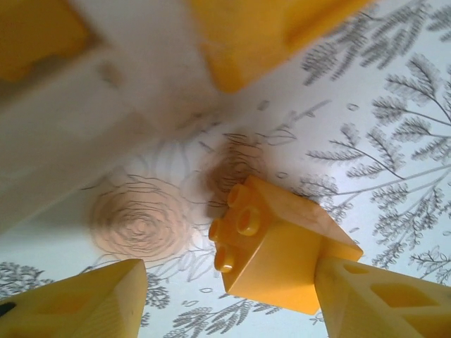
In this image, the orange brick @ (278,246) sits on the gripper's right.
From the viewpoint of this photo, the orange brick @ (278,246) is 0.084 m away.
